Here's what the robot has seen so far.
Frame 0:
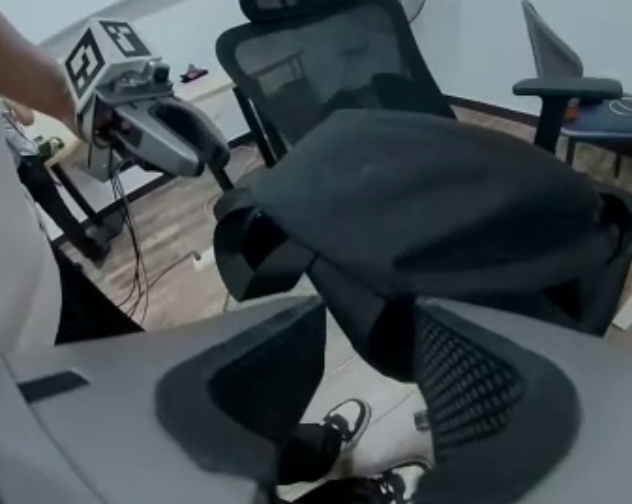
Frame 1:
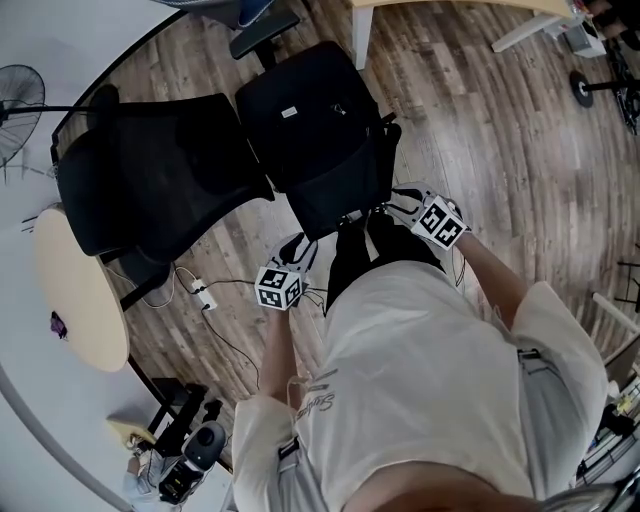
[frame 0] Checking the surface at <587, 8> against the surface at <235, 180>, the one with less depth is the surface at <587, 8>.
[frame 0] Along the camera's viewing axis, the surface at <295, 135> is 0.547 meters out.
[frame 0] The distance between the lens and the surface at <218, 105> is 2.148 meters.
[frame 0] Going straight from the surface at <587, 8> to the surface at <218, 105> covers 2.602 meters.
